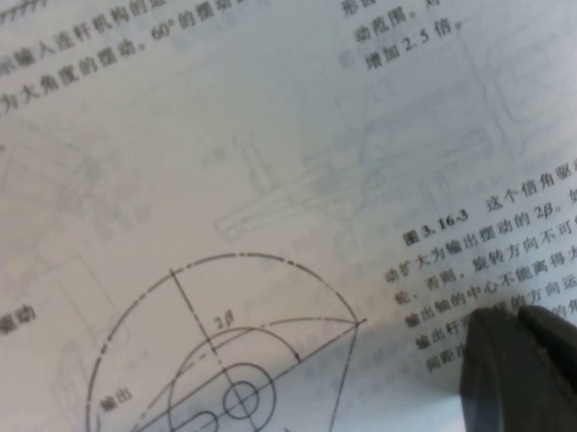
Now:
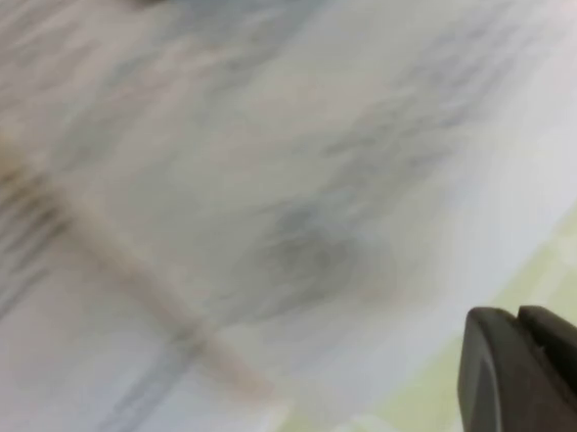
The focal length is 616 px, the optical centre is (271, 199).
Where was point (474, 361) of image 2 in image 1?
on the gripper
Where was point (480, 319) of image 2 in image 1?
on the gripper
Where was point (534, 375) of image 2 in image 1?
on the gripper
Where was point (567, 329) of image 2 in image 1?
on the gripper
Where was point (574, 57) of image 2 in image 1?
out of view
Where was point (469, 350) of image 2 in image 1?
on the gripper
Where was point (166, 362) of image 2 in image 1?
out of view
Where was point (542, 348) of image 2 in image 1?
on the gripper
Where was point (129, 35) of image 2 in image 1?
out of view
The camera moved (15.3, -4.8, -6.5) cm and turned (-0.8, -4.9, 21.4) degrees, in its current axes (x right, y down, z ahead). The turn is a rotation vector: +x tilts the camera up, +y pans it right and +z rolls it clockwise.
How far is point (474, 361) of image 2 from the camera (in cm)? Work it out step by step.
In image 1: it moves with the camera, so can't triangulate
Depth by eye ≈ 10.6 cm
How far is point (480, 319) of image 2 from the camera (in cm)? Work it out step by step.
In image 1: it moves with the camera, so can't triangulate
Depth by eye ≈ 10.6 cm
